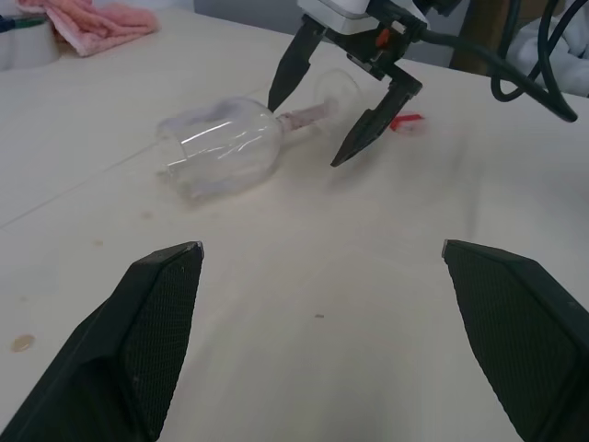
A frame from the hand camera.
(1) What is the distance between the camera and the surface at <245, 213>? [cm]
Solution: 29.0 cm.
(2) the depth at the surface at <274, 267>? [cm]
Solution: 25.1 cm.
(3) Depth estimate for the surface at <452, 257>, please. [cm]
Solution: 10.0 cm.
